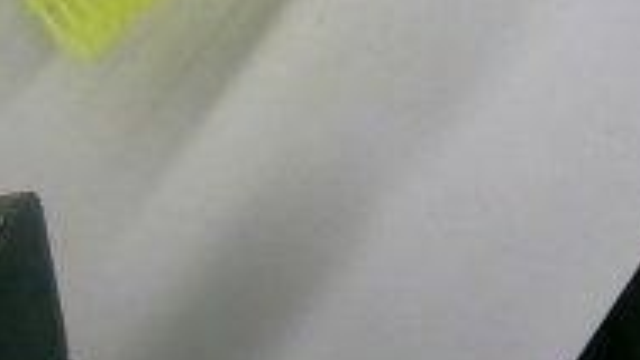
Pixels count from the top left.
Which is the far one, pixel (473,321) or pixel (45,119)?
Pixel (473,321)

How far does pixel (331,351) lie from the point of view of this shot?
160 millimeters

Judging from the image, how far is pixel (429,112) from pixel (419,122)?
3 millimeters

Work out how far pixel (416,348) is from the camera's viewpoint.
165 millimeters

